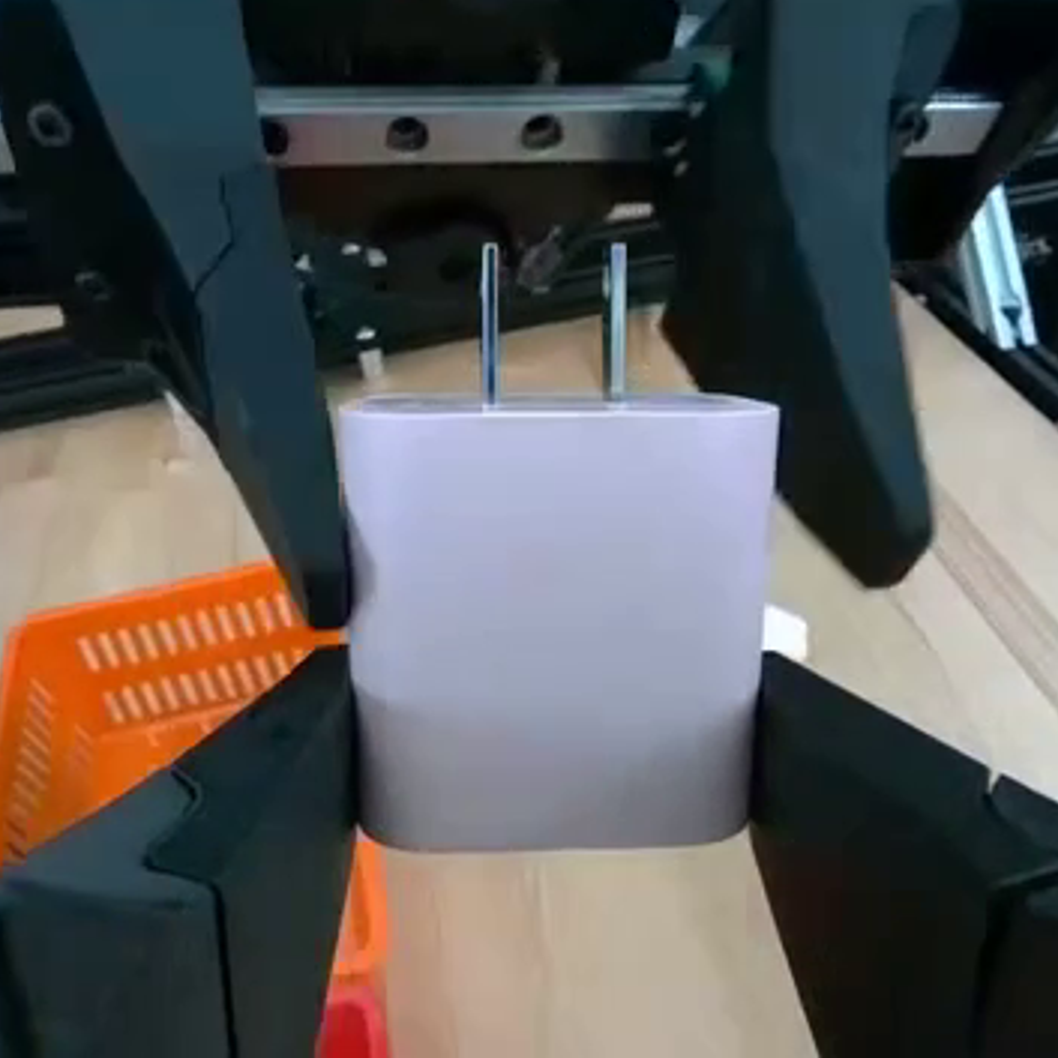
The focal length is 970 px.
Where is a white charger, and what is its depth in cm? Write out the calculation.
Pixel: (561, 517)
Edges: (352, 548), (768, 548)
Size in pixels = 768 - 352 = 416 px
Actual size: about 3.8 cm
Depth = focal length * actual size / size in pixels = 970 * 3.8 / 416 = 8.9 cm
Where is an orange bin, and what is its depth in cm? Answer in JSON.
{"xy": [130, 672], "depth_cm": 34.8}
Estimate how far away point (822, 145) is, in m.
0.116
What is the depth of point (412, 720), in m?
0.091
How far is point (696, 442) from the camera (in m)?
0.086
